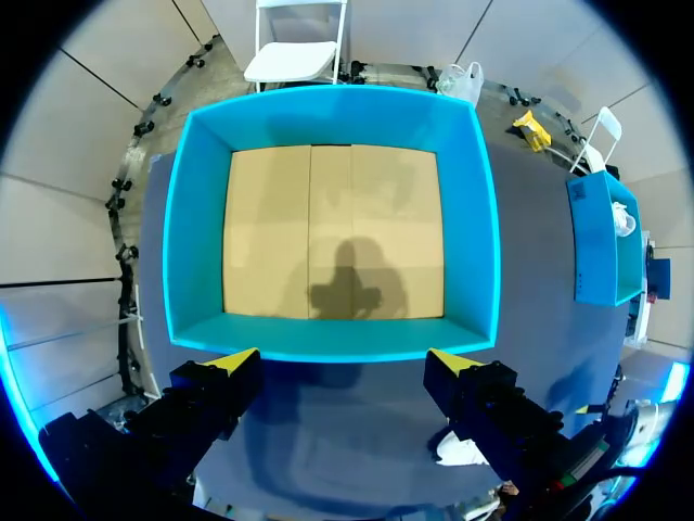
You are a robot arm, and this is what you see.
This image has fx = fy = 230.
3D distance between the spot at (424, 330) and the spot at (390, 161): 26.1 cm
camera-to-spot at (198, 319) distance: 26.3 cm
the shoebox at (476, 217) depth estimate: 23.9 cm
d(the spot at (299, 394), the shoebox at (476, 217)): 37.8 cm
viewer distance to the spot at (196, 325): 25.4 cm
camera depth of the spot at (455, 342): 21.9 cm
